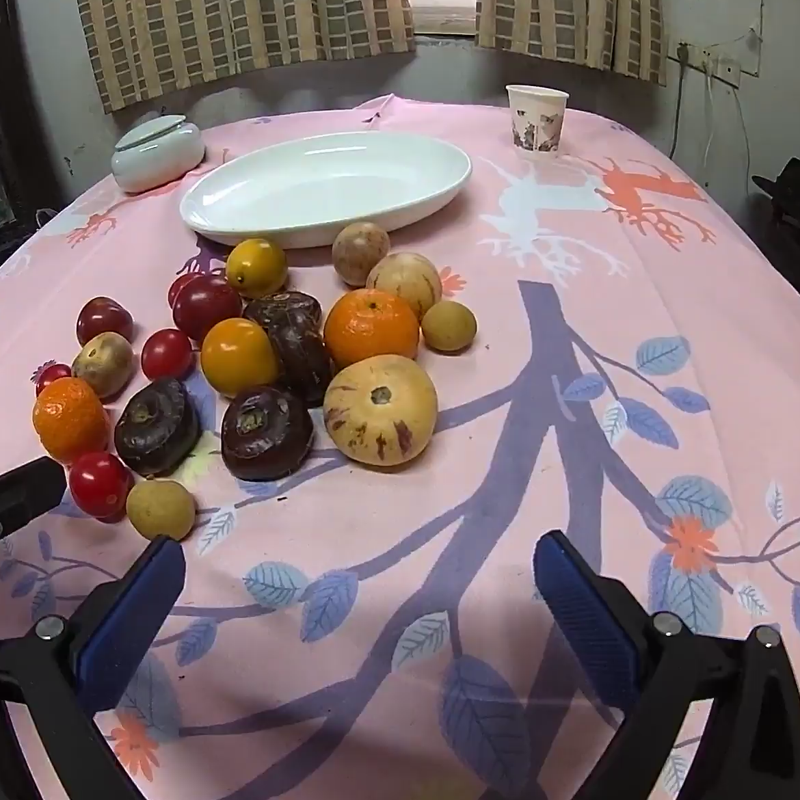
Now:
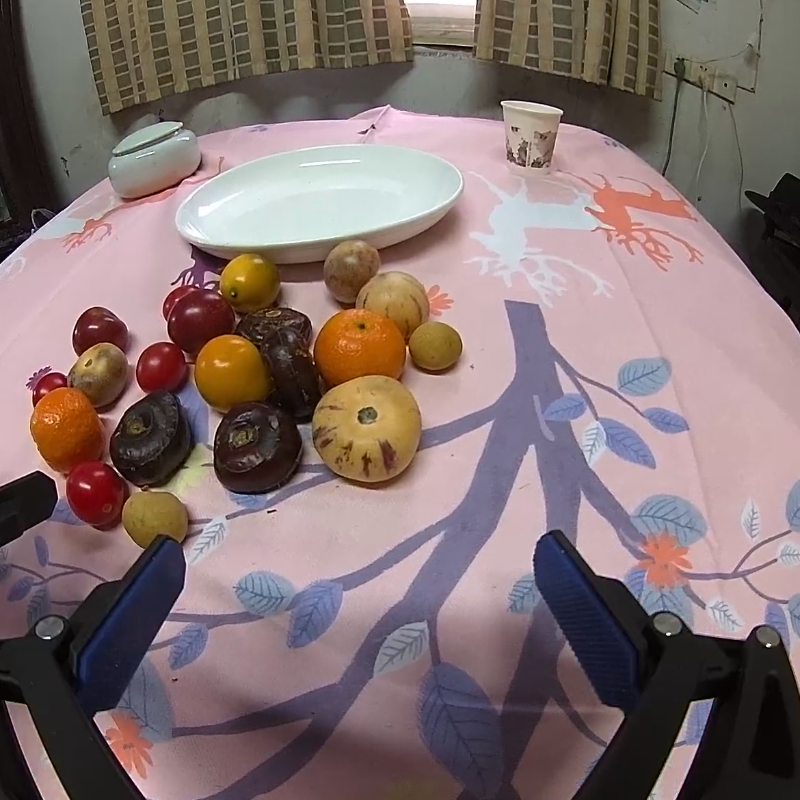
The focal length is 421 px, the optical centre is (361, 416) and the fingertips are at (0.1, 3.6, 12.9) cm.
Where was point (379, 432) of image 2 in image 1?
[394, 413]
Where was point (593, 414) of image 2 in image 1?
[613, 393]
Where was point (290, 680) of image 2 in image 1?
[303, 676]
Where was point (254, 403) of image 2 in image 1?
[262, 386]
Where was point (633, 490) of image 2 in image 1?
[657, 472]
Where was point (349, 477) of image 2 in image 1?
[363, 461]
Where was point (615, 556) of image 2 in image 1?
[641, 541]
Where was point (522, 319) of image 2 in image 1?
[536, 299]
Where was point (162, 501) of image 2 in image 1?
[168, 490]
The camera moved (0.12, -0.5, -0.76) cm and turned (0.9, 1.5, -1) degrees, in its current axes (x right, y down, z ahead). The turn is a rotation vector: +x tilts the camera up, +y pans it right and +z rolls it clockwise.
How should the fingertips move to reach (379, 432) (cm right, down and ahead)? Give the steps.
Same point in image 1: (394, 413)
Lens distortion: small
Without the rotation = (394, 413) rotated by (-0.9, -1.5, 1) degrees = (383, 420)
Disparity in y = 420 - 432 = -12 px
Pixels from centre = 420 - 416 = 4 px
Depth = (focal length * move down - pixels from centre * move ahead) / disparity = (421 * (-0.5) - 4 * (-0.76)) / (-12) = (-210.5 - (-3.04)) / (-12) = -207.46 / (-12) = 17.3 cm
Right of the camera = (x - centre x) * depth / focal length = (379 - 361) * 17.3 / 421 = 0.7 cm
Down from the camera = (y - centre y) * depth / focal length = (432 - 416) * 17.3 / 421 = 0.7 cm
Offset = (right, down, depth) - fingertips = (0.7, 0.7, 17.3) - (0.1, 3.6, 12.9) = (0.6, -2.9, 4.4) cm
Is that point where the fingertips would close? no
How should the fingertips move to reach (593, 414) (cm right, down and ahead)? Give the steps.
Same point in image 1: (613, 393)
Lens distortion: too large to triangulate
Depth ≈ 19.3 cm
Right of the camera ≈ 11.9 cm
Down from the camera ≈ -0.1 cm
Offset = (right, down, depth) - fingertips = (11.9, -0.1, 19.3) - (0.1, 3.6, 12.9) = (11.8, -3.7, 6.4) cm
Is that point where the fingertips would close? no
